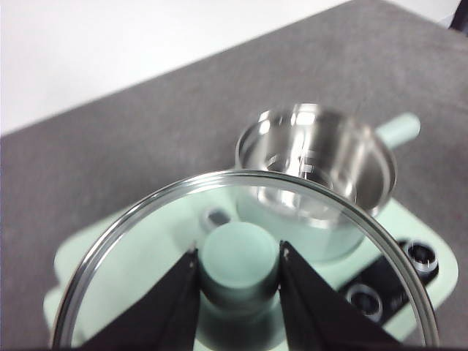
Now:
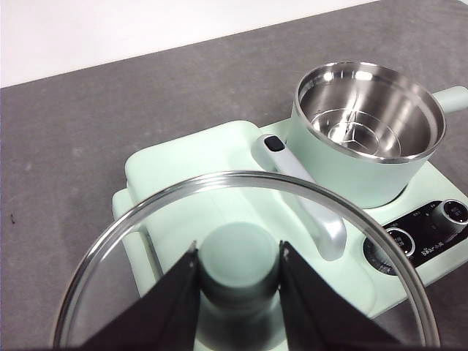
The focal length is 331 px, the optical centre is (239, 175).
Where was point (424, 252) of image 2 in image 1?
[393, 303]
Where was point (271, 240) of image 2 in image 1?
on the gripper
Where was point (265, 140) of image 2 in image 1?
[210, 217]
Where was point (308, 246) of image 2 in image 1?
hidden
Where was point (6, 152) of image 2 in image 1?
out of view
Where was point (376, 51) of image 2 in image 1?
[321, 70]
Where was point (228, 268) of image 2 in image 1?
moved
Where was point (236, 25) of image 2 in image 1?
[174, 60]
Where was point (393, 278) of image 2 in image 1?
hidden
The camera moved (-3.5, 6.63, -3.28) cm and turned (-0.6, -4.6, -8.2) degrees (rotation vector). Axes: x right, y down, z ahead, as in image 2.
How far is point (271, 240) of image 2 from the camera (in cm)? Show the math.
Same point in image 1: it moves with the camera, so can't triangulate
Estimated depth ≈ 12.0 cm
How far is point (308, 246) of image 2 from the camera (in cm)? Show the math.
Same point in image 1: hidden, so can't triangulate
Estimated depth ≈ 30.6 cm
